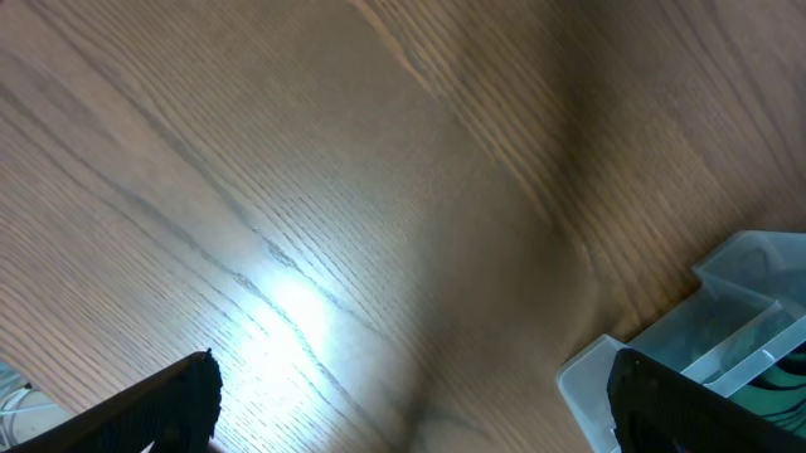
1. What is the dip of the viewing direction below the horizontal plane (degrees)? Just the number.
81
